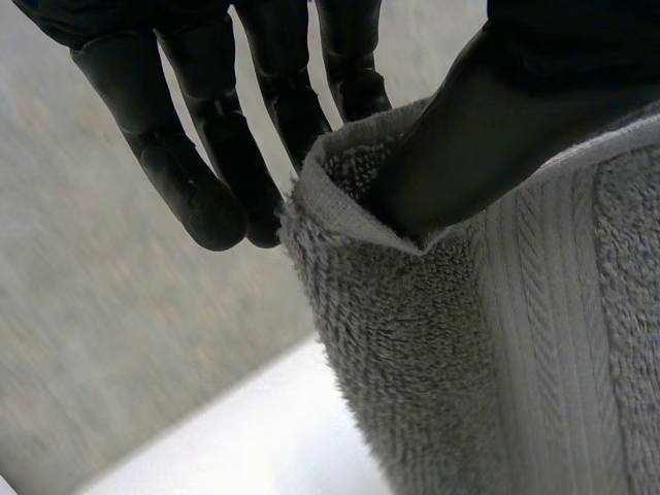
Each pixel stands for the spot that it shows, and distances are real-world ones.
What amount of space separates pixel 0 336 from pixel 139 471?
0.796 feet

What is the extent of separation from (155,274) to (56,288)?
0.390 ft

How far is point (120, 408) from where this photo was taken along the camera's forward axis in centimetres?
54.5

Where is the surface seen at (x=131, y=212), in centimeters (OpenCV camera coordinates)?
(-26.3, -5.0, 53.1)

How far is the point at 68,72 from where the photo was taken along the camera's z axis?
49.7 cm

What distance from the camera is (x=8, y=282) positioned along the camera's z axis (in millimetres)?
496

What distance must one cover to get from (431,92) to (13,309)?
66.3 cm

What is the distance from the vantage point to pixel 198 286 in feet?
1.847

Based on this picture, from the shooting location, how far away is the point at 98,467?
54.2 centimetres

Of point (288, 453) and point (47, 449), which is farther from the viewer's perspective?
point (47, 449)

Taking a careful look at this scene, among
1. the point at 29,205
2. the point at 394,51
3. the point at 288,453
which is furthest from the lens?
the point at 394,51

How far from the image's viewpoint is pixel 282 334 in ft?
1.978

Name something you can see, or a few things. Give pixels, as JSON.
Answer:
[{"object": "towel", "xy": [454, 352]}]

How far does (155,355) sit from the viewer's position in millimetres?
553

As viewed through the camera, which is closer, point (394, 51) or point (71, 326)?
point (71, 326)

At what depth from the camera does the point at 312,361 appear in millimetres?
551

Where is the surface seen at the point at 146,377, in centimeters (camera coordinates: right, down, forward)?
(-25.2, 17.4, 55.2)

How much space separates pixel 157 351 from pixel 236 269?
0.154 m
